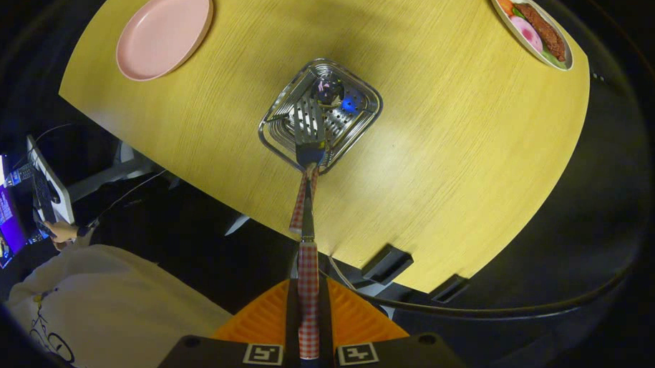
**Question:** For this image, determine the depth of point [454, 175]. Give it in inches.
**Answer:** 11.3 inches

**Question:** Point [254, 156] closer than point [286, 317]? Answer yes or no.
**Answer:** no

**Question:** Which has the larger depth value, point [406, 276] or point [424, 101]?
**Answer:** point [406, 276]

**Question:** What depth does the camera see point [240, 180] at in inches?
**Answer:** 12.5 inches

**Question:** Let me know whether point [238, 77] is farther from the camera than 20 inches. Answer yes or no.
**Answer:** no

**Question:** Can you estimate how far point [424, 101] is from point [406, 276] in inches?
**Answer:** 12.7 inches

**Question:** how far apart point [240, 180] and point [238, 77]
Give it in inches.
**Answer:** 6.5 inches

